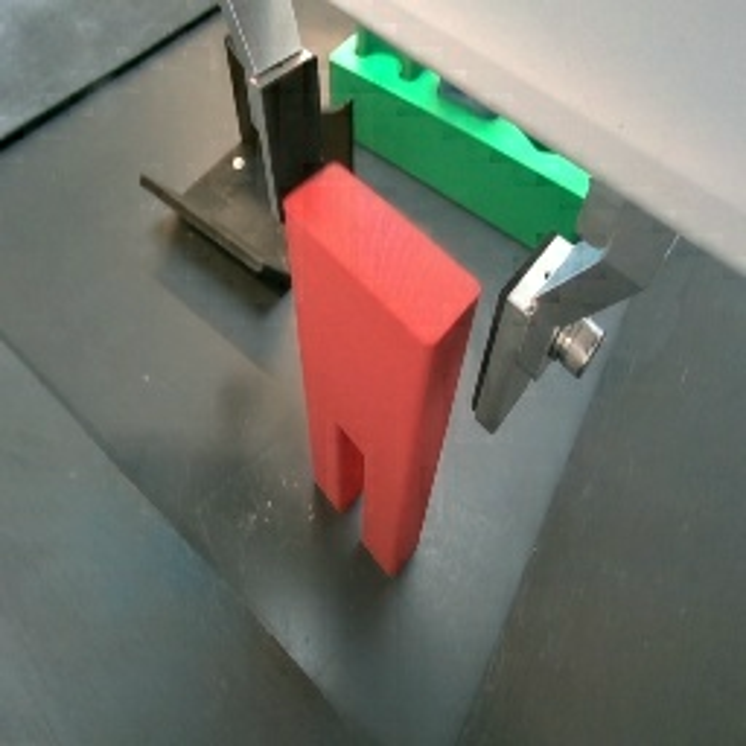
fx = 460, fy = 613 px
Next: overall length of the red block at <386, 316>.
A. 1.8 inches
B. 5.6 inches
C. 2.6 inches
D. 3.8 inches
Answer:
B
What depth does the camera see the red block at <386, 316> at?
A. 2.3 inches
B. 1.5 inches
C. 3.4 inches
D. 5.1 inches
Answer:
D
